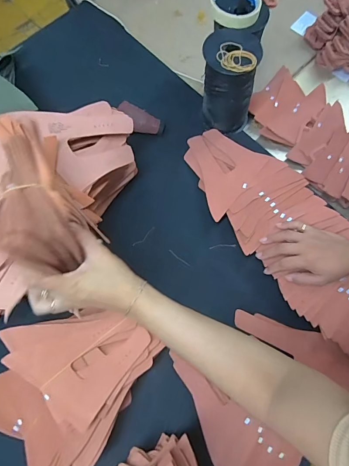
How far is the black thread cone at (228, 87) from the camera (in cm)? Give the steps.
Edges: (230, 28), (230, 134)
Actual size ≈ 19.7 cm
Size in pixels = 134 - 28 = 106 px
Focal length ≈ 320 px
Depth = focal length * actual size / size in pixels = 320 * 19.7 / 106 = 59.5 cm
